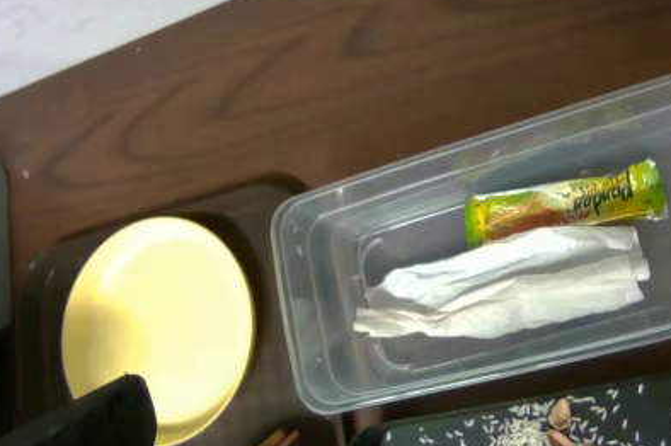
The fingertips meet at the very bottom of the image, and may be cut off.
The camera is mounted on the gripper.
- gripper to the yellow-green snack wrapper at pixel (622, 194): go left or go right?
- right
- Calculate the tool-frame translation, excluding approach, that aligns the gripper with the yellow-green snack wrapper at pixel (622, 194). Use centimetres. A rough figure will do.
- 13 centimetres to the right, 6 centimetres down
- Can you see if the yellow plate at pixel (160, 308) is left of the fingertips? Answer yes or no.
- yes
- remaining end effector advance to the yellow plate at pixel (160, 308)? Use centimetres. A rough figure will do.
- 33 centimetres
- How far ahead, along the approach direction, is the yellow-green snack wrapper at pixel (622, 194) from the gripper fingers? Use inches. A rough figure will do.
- 11 inches
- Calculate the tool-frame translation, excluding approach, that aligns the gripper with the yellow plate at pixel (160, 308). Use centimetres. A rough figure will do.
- 22 centimetres to the left, 19 centimetres down
